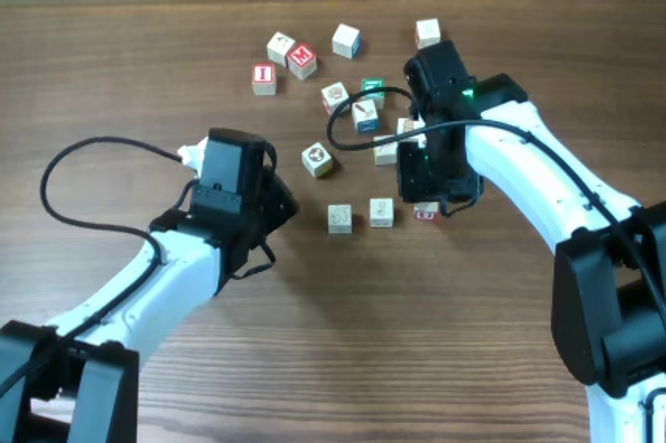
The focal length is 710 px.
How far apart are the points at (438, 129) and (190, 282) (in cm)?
27.0
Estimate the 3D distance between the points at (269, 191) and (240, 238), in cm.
15.8
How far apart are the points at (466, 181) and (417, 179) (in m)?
0.058
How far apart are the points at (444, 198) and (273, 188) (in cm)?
20.2
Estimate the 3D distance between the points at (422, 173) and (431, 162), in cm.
3.8
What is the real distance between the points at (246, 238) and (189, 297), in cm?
10.7
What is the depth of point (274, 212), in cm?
80.8
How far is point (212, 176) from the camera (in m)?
0.678
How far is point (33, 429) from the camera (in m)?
0.470
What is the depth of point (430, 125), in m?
0.686
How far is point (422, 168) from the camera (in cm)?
81.9
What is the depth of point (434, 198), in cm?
83.9
